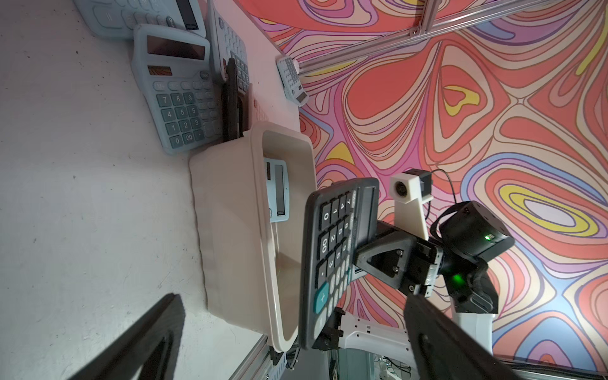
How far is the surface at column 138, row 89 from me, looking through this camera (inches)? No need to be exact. The surface at column 138, row 89 sits about 11 in away.
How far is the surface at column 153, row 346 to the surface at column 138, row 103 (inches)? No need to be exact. ~12 in
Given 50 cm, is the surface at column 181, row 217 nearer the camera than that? yes
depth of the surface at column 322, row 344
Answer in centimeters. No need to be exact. It's about 50 cm away.
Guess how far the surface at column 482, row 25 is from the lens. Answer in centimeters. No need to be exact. 64 cm, roughly.
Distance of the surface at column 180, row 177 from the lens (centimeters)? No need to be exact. It's 31 cm away.
